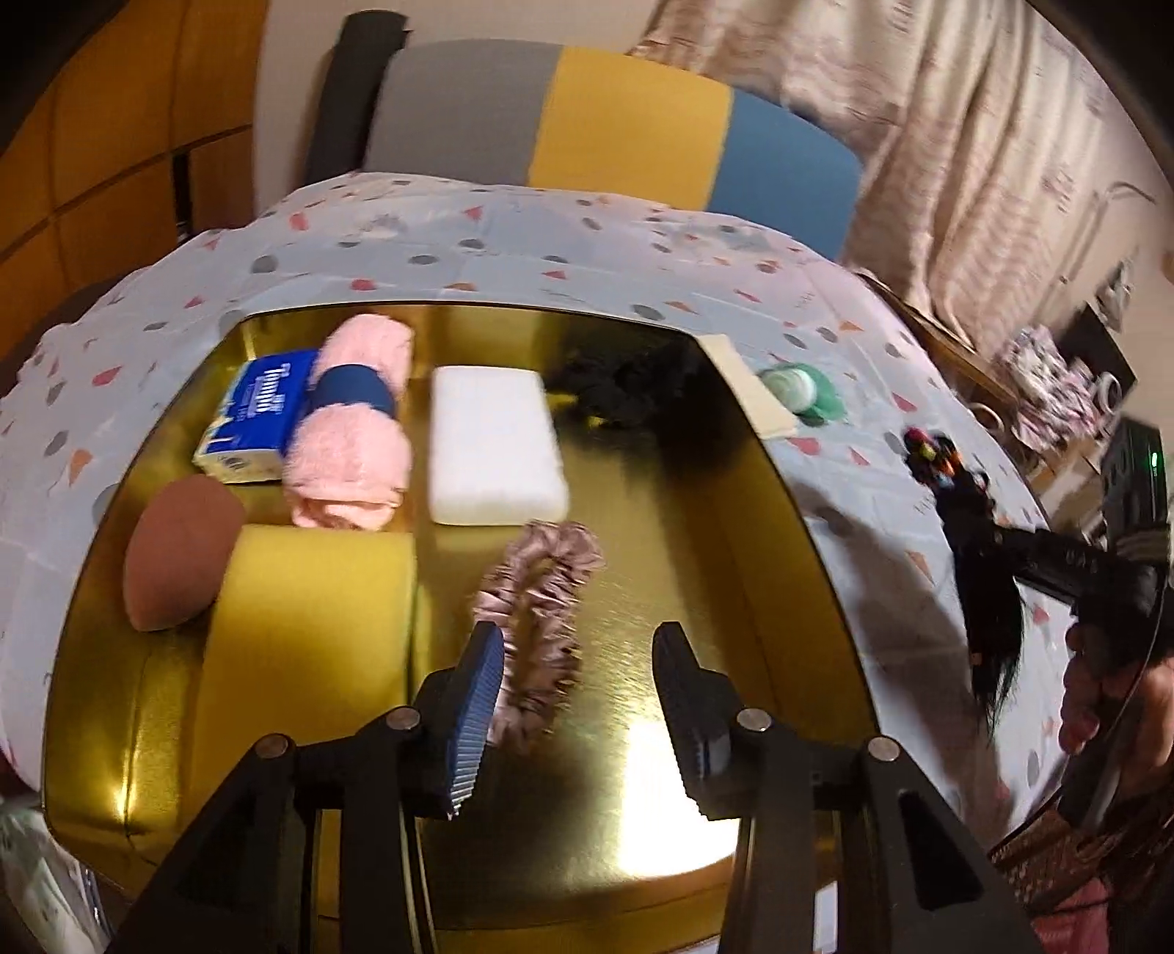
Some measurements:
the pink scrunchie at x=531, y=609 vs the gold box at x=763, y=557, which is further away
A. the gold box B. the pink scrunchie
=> A
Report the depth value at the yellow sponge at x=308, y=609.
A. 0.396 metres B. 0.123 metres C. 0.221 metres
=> B
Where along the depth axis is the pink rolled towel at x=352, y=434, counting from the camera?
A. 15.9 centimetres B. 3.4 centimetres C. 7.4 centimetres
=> A
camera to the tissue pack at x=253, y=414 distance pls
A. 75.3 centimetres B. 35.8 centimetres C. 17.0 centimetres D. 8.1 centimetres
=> C
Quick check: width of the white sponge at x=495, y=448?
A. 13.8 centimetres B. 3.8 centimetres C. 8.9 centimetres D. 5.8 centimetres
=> D
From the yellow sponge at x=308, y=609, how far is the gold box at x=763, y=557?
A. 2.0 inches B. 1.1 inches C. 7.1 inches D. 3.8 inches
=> C
